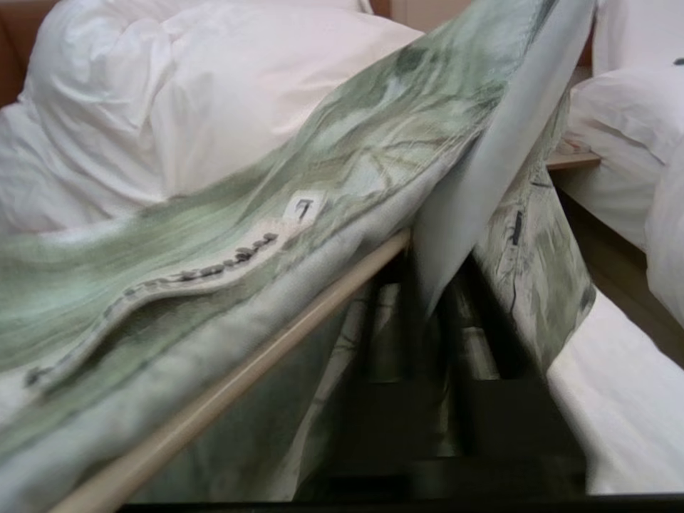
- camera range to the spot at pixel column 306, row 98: 772 mm
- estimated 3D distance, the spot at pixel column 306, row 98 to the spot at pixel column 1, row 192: 573 mm
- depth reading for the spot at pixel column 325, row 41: 859 mm
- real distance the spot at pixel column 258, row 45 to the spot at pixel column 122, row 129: 267 mm
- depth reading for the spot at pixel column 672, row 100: 1034 mm
